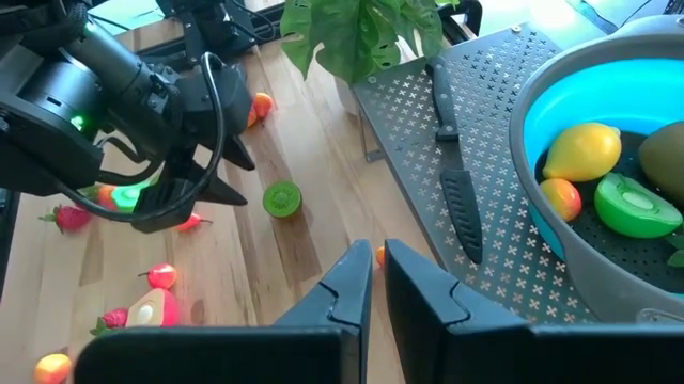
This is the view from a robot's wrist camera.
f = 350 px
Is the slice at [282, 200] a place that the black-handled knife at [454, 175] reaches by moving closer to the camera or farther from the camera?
farther

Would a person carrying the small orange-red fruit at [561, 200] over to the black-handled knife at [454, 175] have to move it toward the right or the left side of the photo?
left

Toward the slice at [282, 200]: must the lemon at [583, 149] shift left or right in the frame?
left

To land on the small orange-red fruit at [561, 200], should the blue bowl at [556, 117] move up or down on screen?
down

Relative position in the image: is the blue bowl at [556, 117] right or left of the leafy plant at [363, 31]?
right

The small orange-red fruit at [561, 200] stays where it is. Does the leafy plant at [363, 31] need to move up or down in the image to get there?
down

